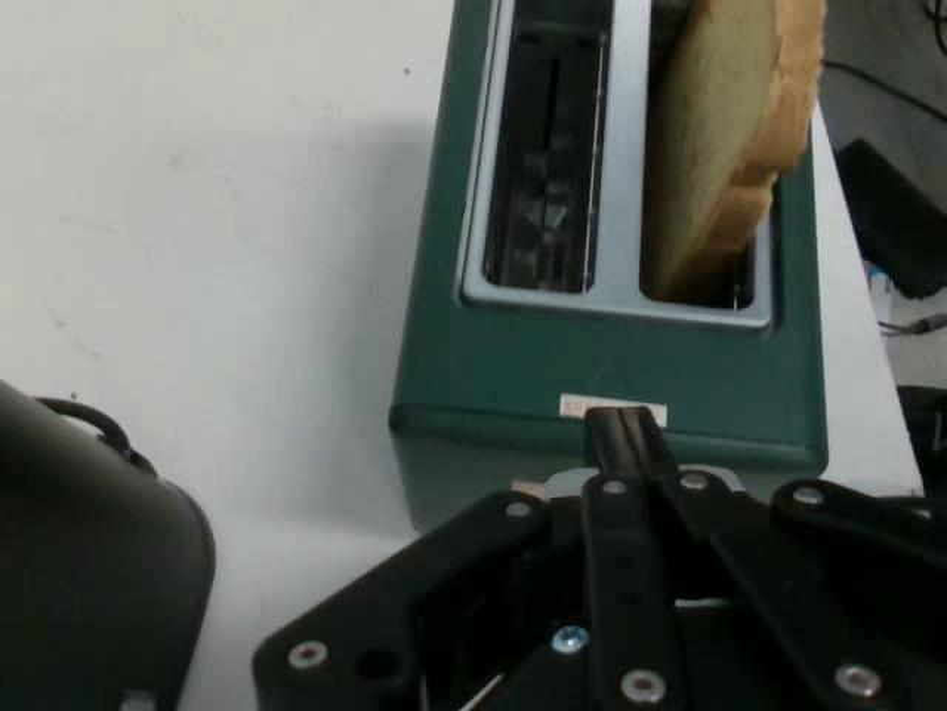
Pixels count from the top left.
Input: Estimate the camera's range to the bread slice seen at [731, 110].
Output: 28 cm
